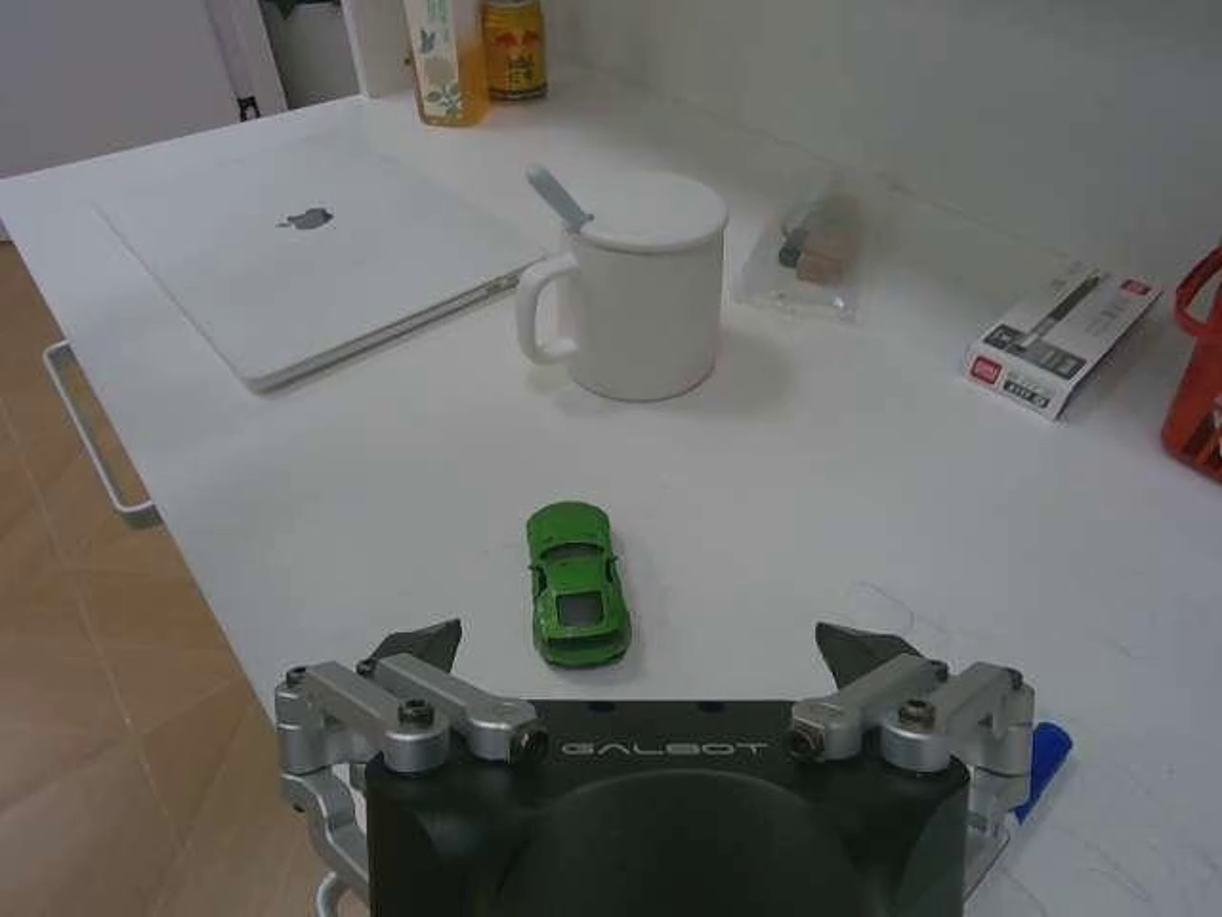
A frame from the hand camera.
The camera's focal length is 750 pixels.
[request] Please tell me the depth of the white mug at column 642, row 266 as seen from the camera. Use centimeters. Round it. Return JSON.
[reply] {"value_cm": 36}
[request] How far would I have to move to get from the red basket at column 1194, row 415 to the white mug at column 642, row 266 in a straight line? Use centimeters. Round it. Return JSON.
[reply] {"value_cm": 28}
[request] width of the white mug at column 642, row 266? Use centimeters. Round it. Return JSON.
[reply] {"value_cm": 10}
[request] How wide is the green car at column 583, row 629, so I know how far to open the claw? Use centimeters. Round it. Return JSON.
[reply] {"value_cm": 4}
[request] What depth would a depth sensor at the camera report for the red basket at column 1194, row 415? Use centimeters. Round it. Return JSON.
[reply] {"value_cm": 36}
